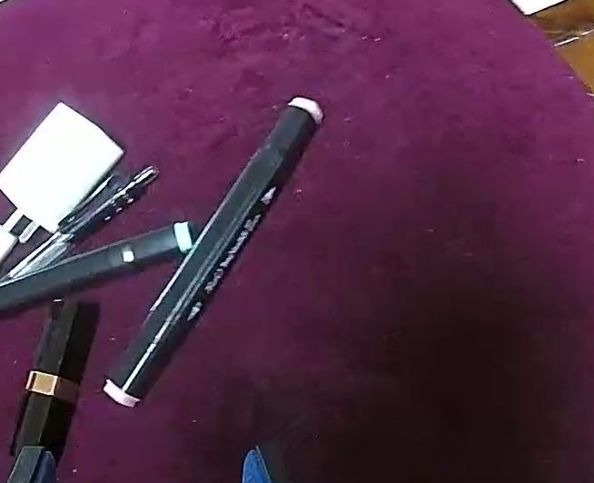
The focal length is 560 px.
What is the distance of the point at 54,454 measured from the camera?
207mm

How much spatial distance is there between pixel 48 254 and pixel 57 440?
0.094 meters

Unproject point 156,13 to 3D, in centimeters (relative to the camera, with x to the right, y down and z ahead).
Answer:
(-8.0, -14.7, 32.7)

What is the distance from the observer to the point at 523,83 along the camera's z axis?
216 millimetres

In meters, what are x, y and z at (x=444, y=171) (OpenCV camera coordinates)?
(0.058, -0.028, 0.211)

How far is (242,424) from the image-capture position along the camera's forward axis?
0.194m

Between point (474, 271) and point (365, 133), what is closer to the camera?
point (474, 271)

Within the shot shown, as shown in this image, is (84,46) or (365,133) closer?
(365,133)

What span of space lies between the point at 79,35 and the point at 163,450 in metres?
0.289

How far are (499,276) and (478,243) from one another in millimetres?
14

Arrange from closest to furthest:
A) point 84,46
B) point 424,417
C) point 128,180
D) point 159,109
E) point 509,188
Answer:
1. point 424,417
2. point 509,188
3. point 128,180
4. point 159,109
5. point 84,46

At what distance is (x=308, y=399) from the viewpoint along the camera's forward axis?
190 millimetres

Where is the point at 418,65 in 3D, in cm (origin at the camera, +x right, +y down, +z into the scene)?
(5.7, -7.8, 23.7)

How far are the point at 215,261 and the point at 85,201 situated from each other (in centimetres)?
9.4

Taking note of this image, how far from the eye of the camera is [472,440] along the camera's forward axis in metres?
0.166

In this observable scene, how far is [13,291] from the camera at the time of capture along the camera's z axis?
0.238 metres

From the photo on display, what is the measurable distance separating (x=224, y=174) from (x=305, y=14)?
102 mm

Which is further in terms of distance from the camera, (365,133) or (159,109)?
(159,109)

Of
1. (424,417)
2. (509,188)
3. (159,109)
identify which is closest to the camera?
(424,417)

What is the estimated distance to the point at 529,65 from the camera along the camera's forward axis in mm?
219

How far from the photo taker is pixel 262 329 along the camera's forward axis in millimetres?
208

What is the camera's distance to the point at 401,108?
23.0cm

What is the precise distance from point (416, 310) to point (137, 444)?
0.118m
